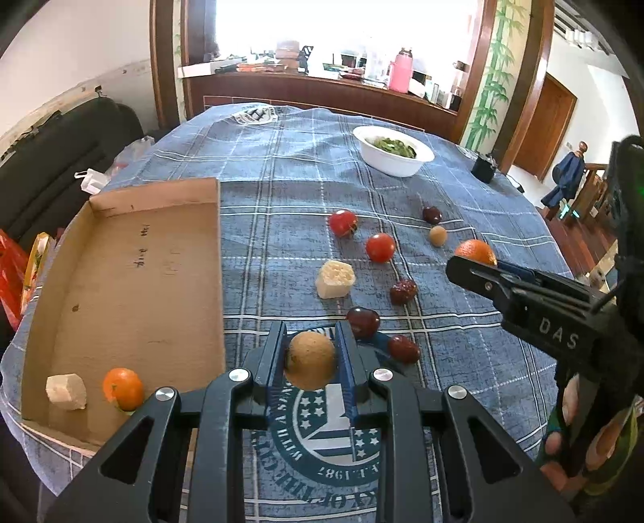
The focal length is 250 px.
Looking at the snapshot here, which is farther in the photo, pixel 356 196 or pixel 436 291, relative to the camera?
pixel 356 196

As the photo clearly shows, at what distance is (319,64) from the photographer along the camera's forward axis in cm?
75.2

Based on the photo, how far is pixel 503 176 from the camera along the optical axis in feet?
1.61

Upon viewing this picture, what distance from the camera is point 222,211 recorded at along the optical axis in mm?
299

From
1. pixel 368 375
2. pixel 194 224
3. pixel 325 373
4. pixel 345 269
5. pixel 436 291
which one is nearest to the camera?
pixel 368 375

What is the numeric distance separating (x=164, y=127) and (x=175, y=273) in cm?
140.3

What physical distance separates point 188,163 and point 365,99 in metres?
0.67

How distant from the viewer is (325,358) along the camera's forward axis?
0.348 feet

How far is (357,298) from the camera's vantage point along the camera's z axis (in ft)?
0.77

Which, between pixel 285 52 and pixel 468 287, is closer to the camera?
pixel 468 287

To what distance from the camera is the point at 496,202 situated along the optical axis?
400mm

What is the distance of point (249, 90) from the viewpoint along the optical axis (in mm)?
800

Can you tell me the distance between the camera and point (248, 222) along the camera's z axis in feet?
0.95

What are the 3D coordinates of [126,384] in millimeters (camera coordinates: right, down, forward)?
(-131, 87, 126)

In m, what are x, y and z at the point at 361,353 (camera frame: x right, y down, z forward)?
(0.021, 0.036, 0.094)

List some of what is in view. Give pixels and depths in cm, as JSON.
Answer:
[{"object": "desk", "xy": [282, 169], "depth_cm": 36.9}]

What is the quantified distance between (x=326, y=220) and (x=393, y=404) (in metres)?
0.26

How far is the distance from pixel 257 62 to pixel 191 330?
1.09 m
